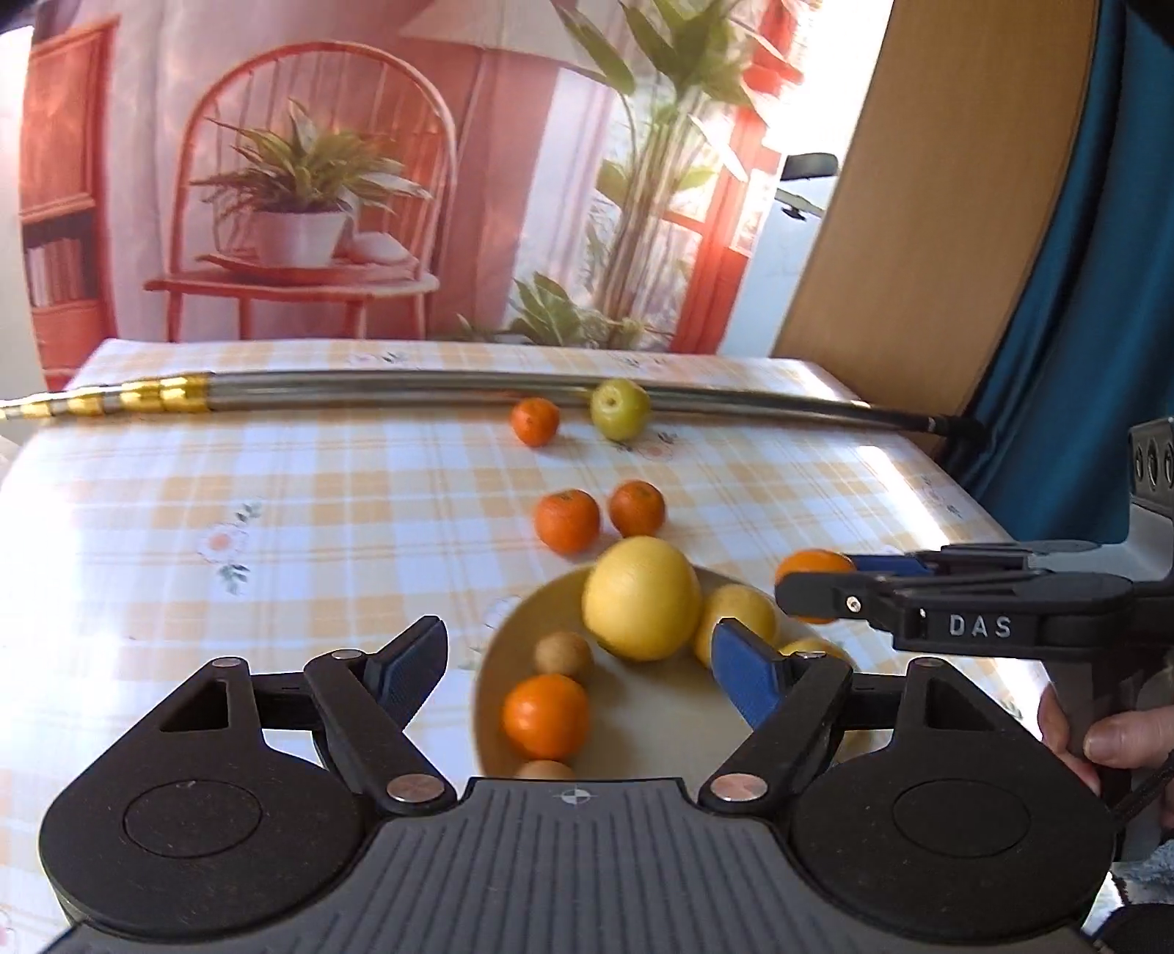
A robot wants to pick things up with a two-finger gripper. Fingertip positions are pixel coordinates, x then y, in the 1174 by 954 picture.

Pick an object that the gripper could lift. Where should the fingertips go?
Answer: [[496, 528], [631, 545]]

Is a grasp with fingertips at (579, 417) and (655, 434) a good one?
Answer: Yes

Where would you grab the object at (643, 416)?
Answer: [[588, 397], [649, 450]]

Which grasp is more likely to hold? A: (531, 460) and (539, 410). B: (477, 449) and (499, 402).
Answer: A

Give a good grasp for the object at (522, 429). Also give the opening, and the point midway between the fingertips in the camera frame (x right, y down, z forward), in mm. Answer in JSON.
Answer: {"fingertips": [[499, 437], [568, 437]], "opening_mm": 53, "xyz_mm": [-31, -43, 397]}

